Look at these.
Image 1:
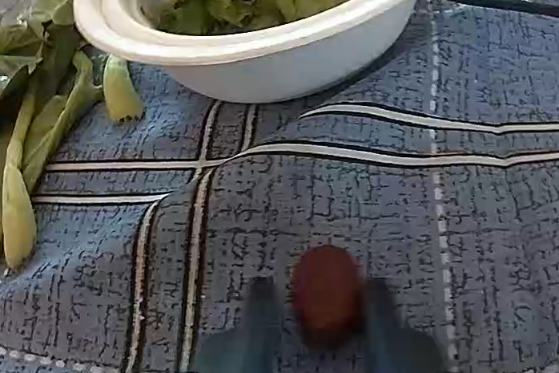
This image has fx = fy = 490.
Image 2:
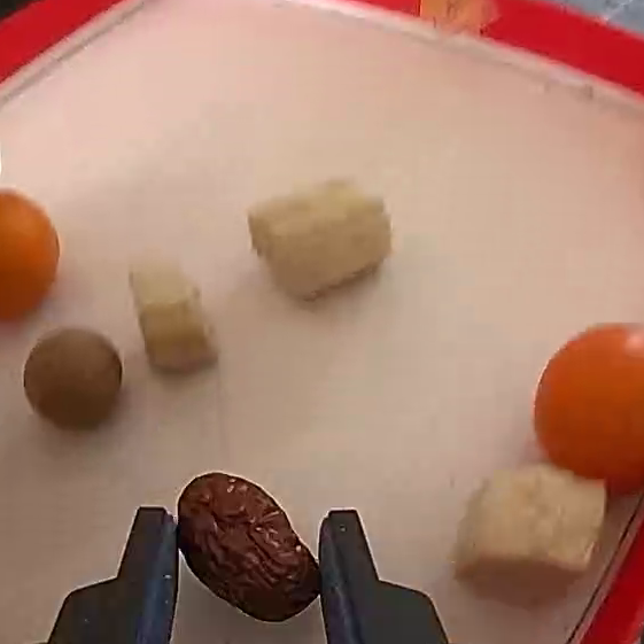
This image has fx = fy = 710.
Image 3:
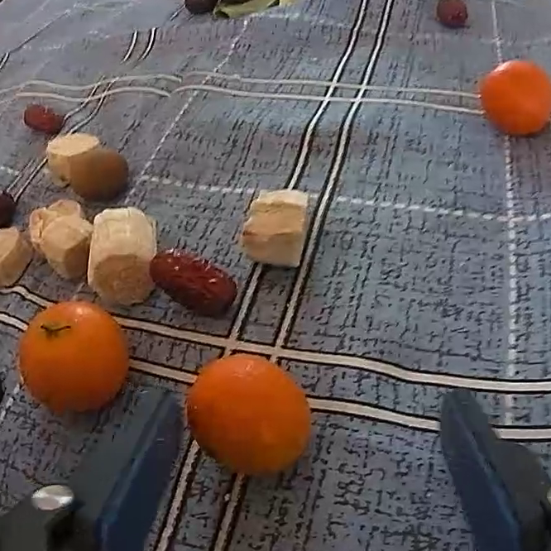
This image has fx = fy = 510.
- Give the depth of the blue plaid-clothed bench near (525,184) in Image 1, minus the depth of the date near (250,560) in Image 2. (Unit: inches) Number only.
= 1.2
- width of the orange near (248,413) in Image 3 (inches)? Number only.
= 1.3
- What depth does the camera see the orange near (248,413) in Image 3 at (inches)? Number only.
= 4.5
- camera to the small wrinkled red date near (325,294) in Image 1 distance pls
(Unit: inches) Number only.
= 4.6
